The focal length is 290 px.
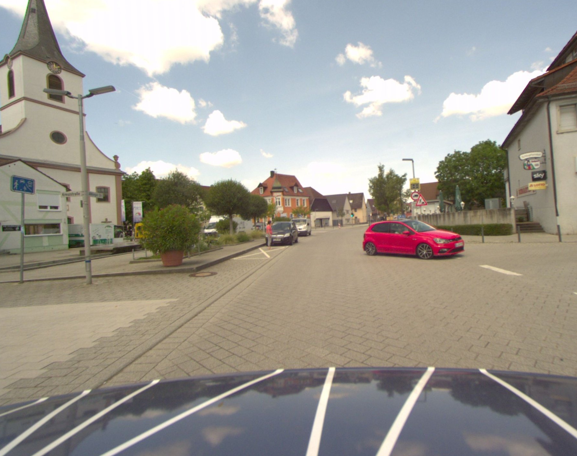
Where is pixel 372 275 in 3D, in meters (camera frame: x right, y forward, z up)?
(2.44, 8.11, -1.34)

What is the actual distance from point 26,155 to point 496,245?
55.4 meters

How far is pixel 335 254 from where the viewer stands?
13.5 metres

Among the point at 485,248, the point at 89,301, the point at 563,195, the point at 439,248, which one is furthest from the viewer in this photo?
the point at 563,195

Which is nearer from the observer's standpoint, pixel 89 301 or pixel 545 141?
pixel 89 301

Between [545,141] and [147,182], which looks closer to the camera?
[545,141]

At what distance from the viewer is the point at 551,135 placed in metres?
13.3

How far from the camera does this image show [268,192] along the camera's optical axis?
214 feet

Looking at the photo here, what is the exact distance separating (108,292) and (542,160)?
20940mm

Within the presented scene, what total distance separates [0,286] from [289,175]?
208 feet

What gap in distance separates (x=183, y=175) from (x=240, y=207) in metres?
6.53

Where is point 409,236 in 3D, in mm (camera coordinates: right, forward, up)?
(4341, 9883, -315)

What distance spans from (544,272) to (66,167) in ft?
187

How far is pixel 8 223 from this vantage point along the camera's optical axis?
2864 cm

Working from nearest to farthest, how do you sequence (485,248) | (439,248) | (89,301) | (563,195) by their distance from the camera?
1. (89,301)
2. (439,248)
3. (485,248)
4. (563,195)

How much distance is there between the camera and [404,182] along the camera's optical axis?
21.1 metres

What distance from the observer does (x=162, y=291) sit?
26.5ft

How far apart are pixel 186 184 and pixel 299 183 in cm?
5823

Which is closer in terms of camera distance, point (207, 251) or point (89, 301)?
point (89, 301)

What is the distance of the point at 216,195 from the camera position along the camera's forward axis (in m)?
21.4

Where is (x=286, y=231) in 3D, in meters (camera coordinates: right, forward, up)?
(0.04, 19.74, -0.22)

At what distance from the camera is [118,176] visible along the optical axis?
53795 millimetres

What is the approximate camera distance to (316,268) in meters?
10.2
